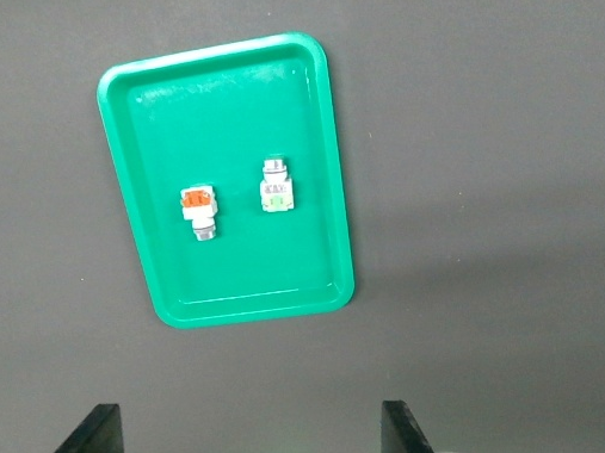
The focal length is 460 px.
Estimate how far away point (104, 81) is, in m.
0.522
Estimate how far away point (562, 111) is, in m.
0.521
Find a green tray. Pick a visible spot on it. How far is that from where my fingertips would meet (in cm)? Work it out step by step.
Where the fingertips would meet: at (253, 434), depth ≈ 16.4 cm
Green tray: at (198, 117), depth ≈ 55.2 cm
Forward = object depth − fingertip depth = 55.2 − 16.4 = 38.8 cm
Right of the fingertips ≈ -9.0 cm
Down from the fingertips ≈ -23.3 cm
Straight-line distance = √(forward² + right² + down²) = √(38.8² + (-9.0)² + (-23.3)²) = 46.1 cm
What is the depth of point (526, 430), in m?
0.666
